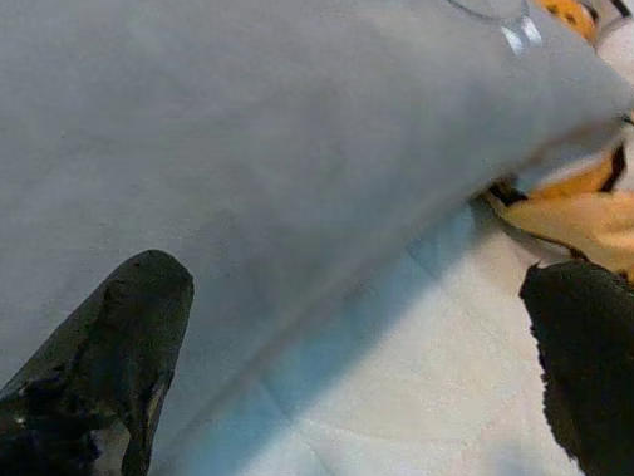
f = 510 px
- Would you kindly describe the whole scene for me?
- A large, soft-looking item with a smooth fabric surface fills much of the view, resting on a pale, quilted-looking surface. Some orange and yellowish items with dark details are at the right side. Two dark gripper fingers reach in from the lower left and lower right.
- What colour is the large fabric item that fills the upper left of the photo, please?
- The large fabric item is grey with a slight bluish tint.
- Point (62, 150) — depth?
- 130 mm
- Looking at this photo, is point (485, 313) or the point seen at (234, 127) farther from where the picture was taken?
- point (485, 313)
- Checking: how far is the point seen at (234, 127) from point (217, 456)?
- 148 mm
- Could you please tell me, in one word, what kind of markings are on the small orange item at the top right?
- Spots
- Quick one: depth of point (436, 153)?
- 194 mm
